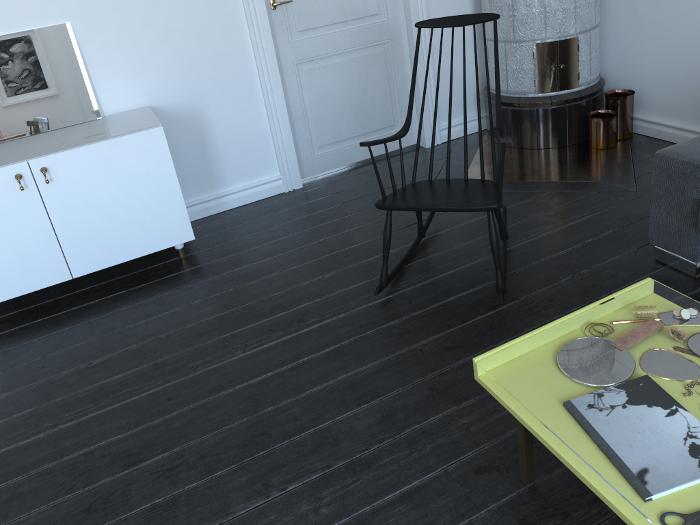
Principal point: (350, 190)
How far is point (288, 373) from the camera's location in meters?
2.19

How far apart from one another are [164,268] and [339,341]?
1.22 metres

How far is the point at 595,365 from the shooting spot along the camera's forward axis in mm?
10398

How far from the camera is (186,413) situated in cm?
208

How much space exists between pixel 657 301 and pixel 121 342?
34.9 feet

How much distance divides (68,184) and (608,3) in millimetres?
3250

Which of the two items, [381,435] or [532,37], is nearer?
[381,435]

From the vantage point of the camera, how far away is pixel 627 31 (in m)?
3.66

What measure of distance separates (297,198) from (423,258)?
1156 mm

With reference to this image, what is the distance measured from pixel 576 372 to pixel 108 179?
9.59 meters

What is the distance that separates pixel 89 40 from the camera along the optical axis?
3132 millimetres

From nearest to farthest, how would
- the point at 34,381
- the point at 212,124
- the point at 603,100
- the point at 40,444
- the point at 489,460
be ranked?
1. the point at 489,460
2. the point at 40,444
3. the point at 34,381
4. the point at 212,124
5. the point at 603,100

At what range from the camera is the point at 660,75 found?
3.54 meters

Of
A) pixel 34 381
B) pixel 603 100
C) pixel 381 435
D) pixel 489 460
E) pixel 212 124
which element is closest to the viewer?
pixel 489 460

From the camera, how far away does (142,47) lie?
10.7 ft

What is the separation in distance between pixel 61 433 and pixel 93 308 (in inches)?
33.1

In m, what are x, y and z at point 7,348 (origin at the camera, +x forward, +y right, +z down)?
(2.65, -1.51, 0.69)

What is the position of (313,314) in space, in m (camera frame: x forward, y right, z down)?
(2.51, -0.15, 0.52)

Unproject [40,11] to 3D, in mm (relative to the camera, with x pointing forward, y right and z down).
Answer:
(3004, -1544, -896)

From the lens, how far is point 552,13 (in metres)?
3.49

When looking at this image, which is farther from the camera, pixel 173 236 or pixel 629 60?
pixel 629 60

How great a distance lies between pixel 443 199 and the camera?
244 cm

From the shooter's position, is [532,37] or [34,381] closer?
[34,381]
